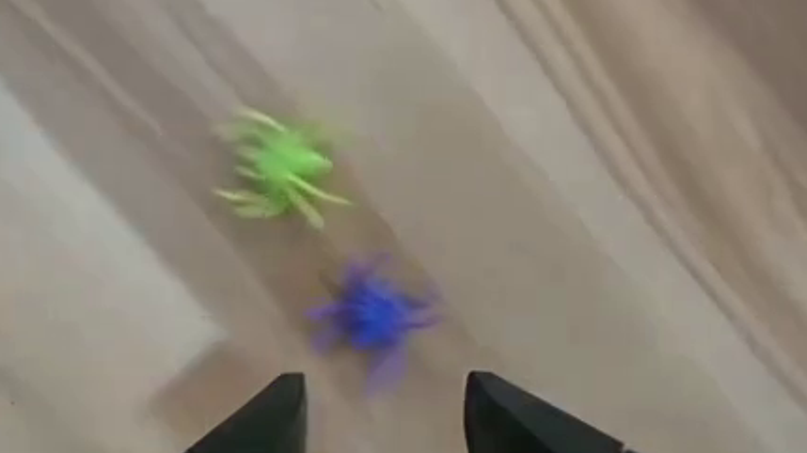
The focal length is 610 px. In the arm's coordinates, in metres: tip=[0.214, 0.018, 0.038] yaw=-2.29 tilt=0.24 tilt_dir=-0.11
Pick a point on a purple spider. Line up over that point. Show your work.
Purple spider: at (371, 312)
Where the gripper would land: (402, 334)
Error right in the picture ≈ -0.008 m
Error up in the picture ≈ 0.006 m
Picture right, in the arm's axes = (cos(yaw), sin(yaw)) = (cos(-2.29), sin(-2.29)) = (-0.659, -0.752)
Picture up, in the arm's axes = (-sin(yaw), cos(yaw)) = (0.752, -0.659)
Move = error right × picture right + error up × picture up = -0.008 × (-0.659, -0.752) + 0.006 × (0.752, -0.659) = (0.010, 0.002) m
Target = tip + move = (0.214, 0.018) + (0.010, 0.002) = (0.224, 0.020) m
Distance to move = √(0.010² + 0.002²) = 0.010 m
Already lined up (within 0.02 m)? 0.010 < 0.02, so yes
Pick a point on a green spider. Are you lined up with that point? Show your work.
Green spider: at (279, 162)
Where the gripper would land: (402, 334)
Error right in the picture ≈ -0.032 m
Error up in the picture ≈ 0.044 m
Picture right, in the arm's axes = (cos(yaw), sin(yaw)) = (cos(-2.29), sin(-2.29)) = (-0.659, -0.752)
Picture up, in the arm's axes = (-sin(yaw), cos(yaw)) = (0.752, -0.659)
Move = error right × picture right + error up × picture up = -0.032 × (-0.659, -0.752) + 0.044 × (0.752, -0.659) = (0.054, -0.005) m
Target = tip + move = (0.214, 0.018) + (0.054, -0.005) = (0.268, 0.013) m
Distance to move = √(0.054² + (-0.005)²) = 0.054 m
Lined up (within 0.02 m)? 0.054 ≥ 0.02, so no
